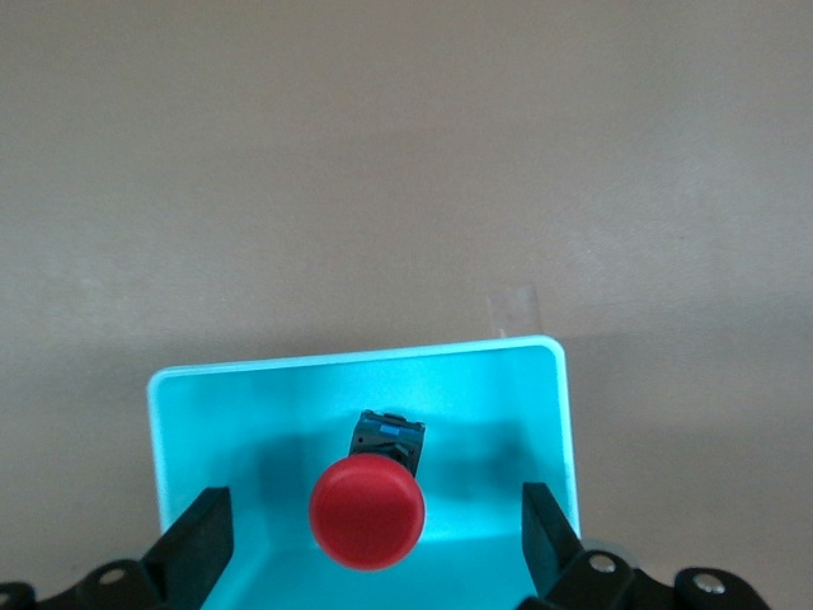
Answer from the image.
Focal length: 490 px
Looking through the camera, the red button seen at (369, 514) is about 16.5cm away.
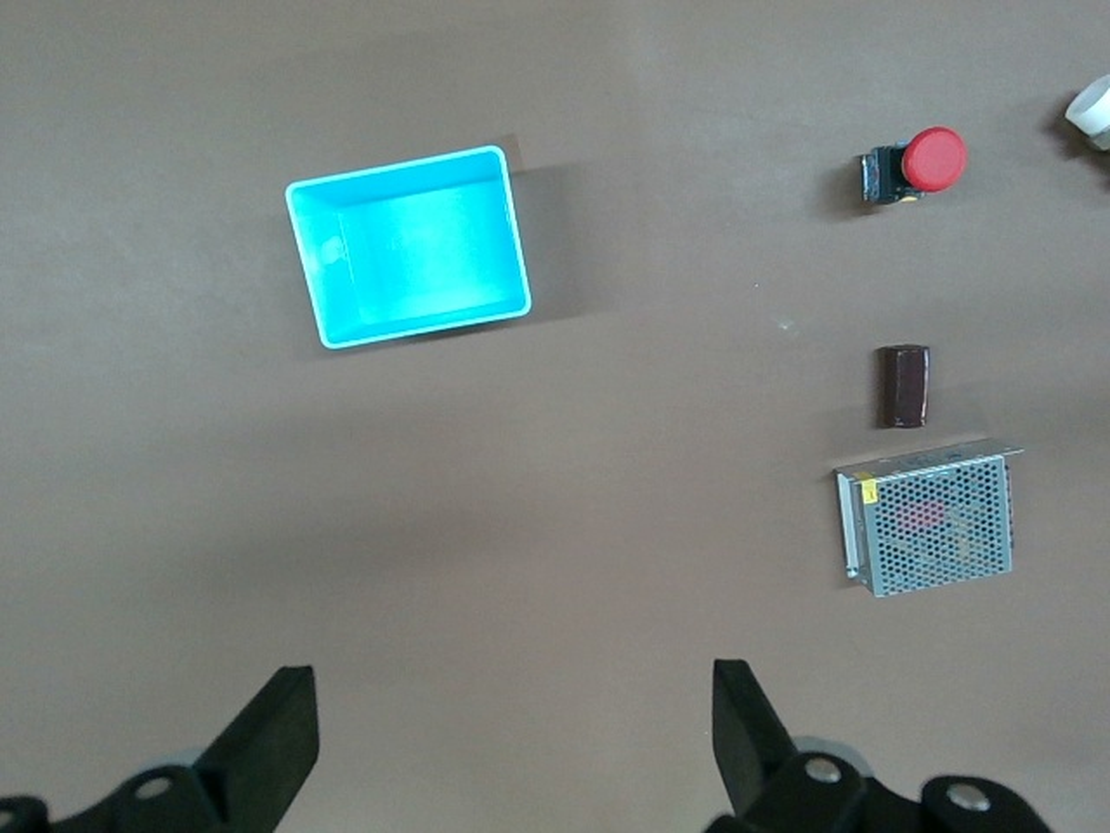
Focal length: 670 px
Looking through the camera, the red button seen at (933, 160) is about 42.2cm away.
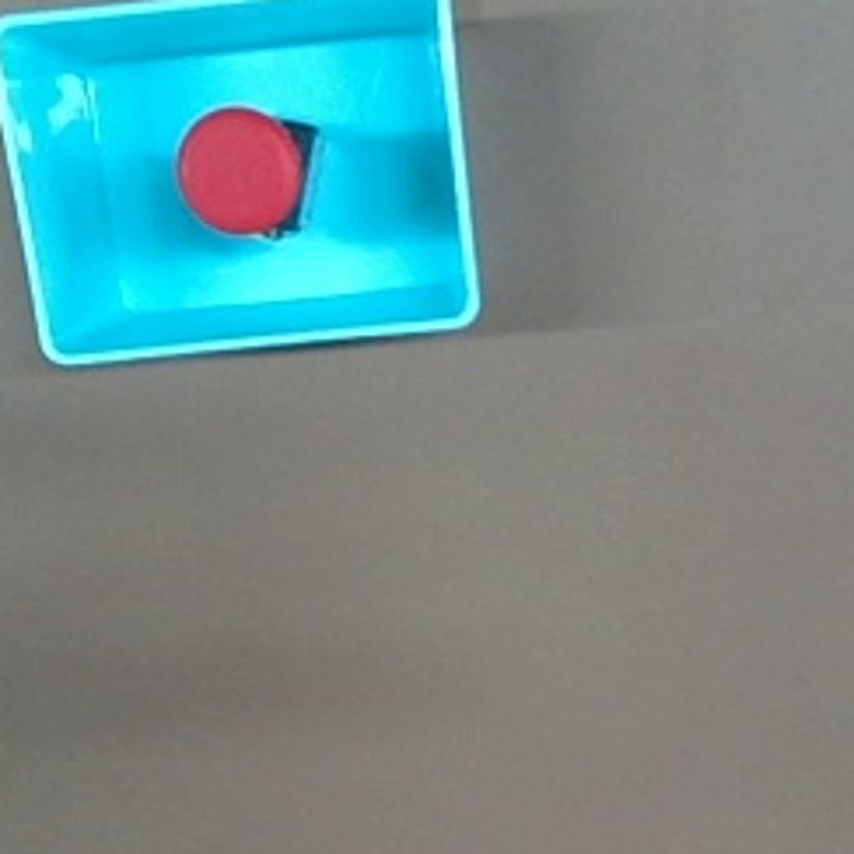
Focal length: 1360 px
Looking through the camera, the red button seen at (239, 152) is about 42.4cm away.
